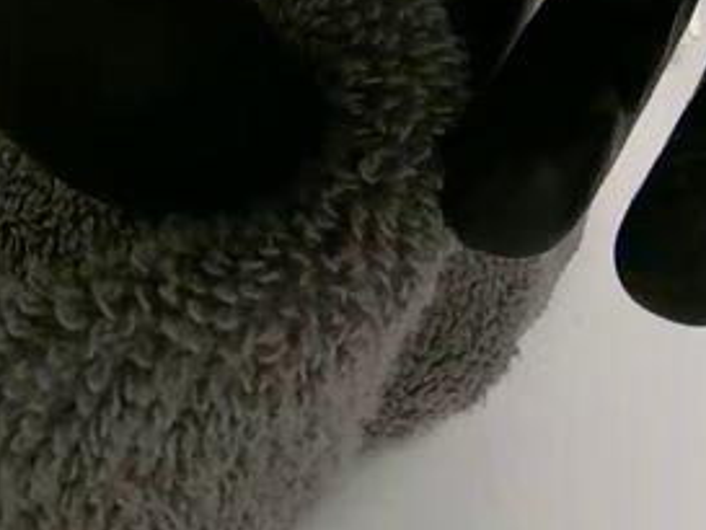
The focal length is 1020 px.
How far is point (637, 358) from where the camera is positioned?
0.851 feet

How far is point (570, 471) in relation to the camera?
9.14 inches

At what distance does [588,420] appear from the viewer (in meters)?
0.241

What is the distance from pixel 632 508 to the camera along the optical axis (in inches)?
9.41

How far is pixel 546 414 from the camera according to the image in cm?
23.4

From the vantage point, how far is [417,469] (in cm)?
20.8
